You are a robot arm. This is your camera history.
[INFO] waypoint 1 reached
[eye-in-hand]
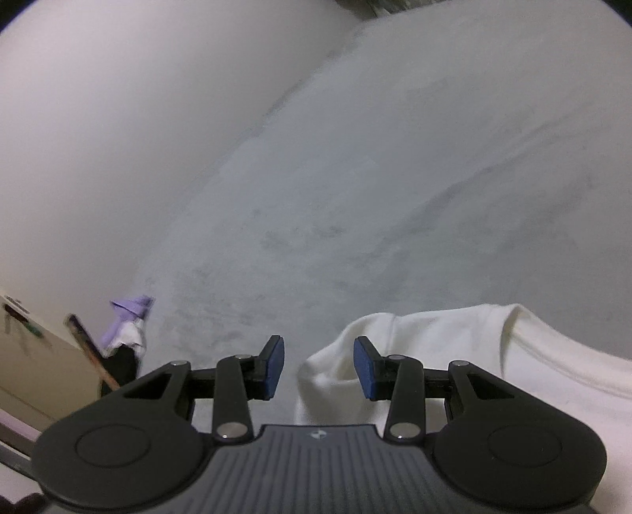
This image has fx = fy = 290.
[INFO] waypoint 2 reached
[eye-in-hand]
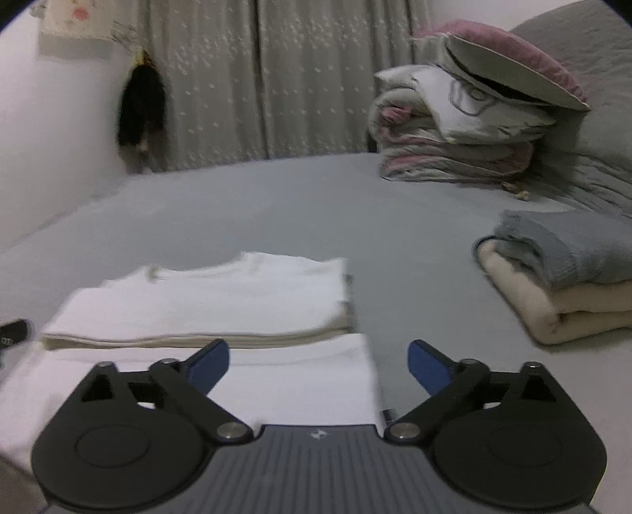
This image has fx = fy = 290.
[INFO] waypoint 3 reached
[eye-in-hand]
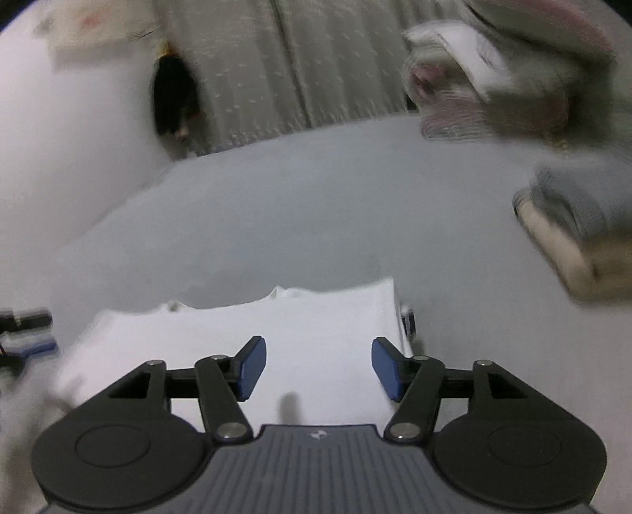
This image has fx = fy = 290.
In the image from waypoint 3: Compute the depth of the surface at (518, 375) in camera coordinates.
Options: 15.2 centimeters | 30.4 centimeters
15.2 centimeters
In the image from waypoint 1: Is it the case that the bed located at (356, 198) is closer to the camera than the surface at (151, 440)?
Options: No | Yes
No
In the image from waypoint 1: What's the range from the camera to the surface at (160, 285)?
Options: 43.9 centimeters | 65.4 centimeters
65.4 centimeters
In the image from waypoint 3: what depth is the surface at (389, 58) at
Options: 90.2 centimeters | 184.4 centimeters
184.4 centimeters
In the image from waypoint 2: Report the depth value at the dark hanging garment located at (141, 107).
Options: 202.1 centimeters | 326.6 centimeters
202.1 centimeters
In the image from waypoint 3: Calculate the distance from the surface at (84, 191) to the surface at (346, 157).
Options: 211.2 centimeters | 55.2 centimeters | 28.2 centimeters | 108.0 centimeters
211.2 centimeters
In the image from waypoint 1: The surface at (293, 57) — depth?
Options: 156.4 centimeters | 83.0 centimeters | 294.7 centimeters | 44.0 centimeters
156.4 centimeters
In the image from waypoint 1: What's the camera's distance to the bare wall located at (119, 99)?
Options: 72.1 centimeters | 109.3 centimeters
109.3 centimeters
